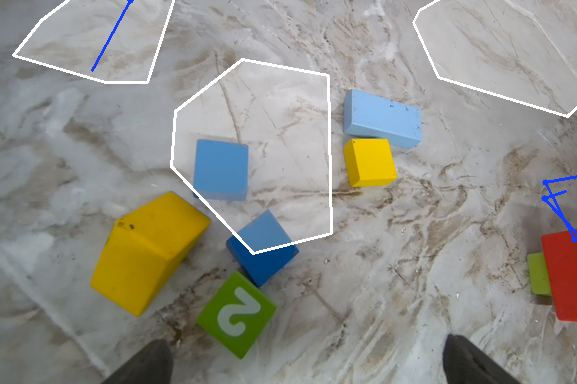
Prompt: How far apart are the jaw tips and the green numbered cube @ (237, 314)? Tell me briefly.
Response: 6.1 cm away.

